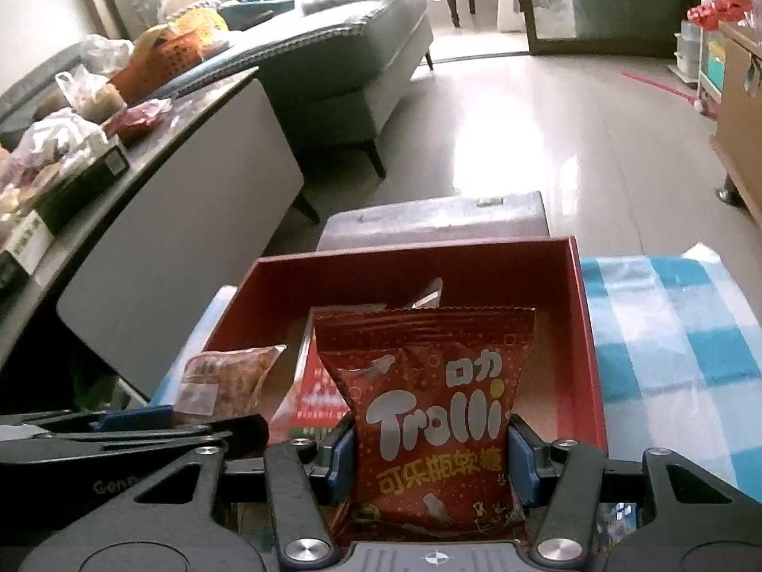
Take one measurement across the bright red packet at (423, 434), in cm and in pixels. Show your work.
Physical size ≈ 6.6 cm
Opposite edges: (423, 532), (425, 309)
Apparent size = sqrt((425 - 423)^2 + (532 - 309)^2) = 223 px
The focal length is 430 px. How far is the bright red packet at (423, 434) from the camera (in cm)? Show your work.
Depth = focal length * physical size / apparent size = 430 * 6.6 / 223 = 12.7 cm
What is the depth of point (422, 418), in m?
0.12
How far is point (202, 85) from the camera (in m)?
0.76
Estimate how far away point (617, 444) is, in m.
0.26
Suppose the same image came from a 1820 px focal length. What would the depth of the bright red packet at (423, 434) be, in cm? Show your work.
Depth = focal length * physical size / apparent size = 1820 * 6.6 / 223 = 53.9 cm
